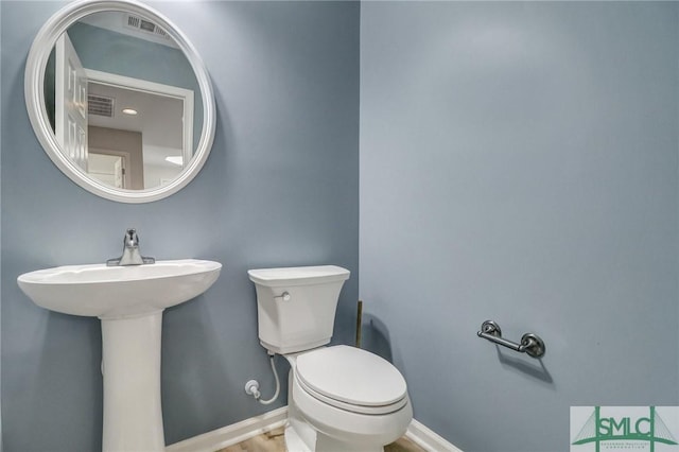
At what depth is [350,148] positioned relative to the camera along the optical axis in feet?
5.90

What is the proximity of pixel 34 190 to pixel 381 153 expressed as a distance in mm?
1464

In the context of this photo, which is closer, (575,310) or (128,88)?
(575,310)

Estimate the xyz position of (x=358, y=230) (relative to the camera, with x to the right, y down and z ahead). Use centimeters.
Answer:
(11, 3, 184)

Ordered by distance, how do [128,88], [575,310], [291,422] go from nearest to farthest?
[575,310], [128,88], [291,422]

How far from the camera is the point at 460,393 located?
1268 mm

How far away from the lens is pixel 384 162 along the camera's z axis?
65.4 inches

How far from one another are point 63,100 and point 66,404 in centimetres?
112

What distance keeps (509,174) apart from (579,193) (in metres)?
0.23

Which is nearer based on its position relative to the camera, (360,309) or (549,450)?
(549,450)

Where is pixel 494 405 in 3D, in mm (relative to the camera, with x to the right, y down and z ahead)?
(585, 676, 1146)

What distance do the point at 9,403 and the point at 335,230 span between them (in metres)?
1.43

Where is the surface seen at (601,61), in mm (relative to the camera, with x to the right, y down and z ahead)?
(753, -475, 877)

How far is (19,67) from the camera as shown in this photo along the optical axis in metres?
1.04

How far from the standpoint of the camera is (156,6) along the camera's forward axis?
4.13ft

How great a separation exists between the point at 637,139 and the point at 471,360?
0.91m

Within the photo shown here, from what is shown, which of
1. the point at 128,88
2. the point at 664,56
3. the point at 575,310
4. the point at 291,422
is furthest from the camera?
the point at 291,422

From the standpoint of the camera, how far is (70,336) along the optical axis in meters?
1.12

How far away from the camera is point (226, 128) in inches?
55.7

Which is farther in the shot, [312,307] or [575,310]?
[312,307]

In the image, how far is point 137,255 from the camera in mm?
1159

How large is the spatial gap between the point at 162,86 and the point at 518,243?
156cm

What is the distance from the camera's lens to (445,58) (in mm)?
1330
